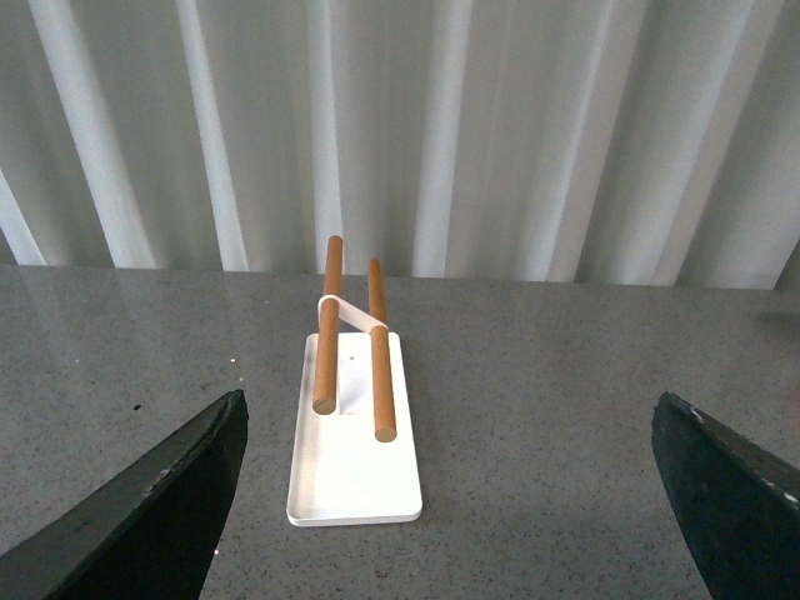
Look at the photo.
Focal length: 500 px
[request] how far till the fingertips are even with the white rack at pixel (354,438)
Give it in centimetres.
[reply] 25.9 cm.
[request] which direction should the robot hand go, and how much, to face the white rack at pixel (354,438) straight on
Give it in centimetres.
[reply] Left 5.0 cm and down 26.3 cm.
